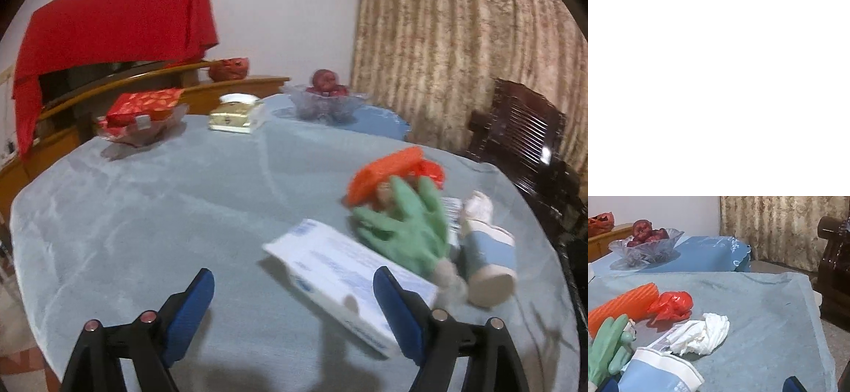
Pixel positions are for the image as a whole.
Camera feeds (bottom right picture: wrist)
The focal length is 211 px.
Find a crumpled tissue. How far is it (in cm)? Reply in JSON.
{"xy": [704, 334], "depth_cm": 27.0}
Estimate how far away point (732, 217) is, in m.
2.218
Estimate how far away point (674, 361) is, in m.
0.209
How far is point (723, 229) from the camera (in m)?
2.398
